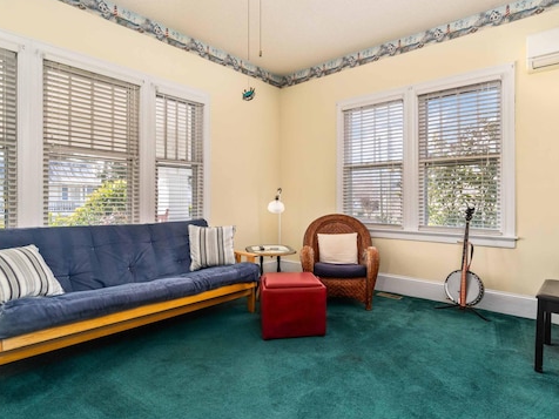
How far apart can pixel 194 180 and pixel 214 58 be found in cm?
151

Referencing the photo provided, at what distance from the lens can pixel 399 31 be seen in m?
3.56

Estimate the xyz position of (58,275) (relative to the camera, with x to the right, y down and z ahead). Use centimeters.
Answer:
(-165, 49, 261)

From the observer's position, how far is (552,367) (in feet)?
6.93

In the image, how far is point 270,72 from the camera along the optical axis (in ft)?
15.5

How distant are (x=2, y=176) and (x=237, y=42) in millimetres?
2653

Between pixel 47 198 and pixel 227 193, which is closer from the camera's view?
pixel 47 198

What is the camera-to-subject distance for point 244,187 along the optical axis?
4484mm

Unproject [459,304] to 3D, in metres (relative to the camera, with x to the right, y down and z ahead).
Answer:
(1.78, 0.93, 3.21)

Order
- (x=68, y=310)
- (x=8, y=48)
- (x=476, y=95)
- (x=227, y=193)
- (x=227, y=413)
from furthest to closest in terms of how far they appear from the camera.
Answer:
(x=227, y=193)
(x=476, y=95)
(x=8, y=48)
(x=68, y=310)
(x=227, y=413)

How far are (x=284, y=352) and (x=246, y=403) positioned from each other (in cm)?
64

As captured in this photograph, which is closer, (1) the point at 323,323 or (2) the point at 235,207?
(1) the point at 323,323

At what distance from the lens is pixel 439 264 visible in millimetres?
3524

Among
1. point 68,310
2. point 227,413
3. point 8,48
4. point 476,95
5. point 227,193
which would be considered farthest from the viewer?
point 227,193

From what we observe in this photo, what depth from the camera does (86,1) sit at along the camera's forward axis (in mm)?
3052

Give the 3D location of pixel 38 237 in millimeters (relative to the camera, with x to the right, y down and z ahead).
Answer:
(-1820, 211, 2644)

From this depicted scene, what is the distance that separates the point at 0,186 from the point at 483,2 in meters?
4.43

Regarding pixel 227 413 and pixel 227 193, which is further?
pixel 227 193

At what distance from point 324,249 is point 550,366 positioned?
2.17 metres

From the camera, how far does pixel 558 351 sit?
2333 millimetres

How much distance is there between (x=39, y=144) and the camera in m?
2.84

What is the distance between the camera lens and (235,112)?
4339mm

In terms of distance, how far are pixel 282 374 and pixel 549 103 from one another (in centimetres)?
319
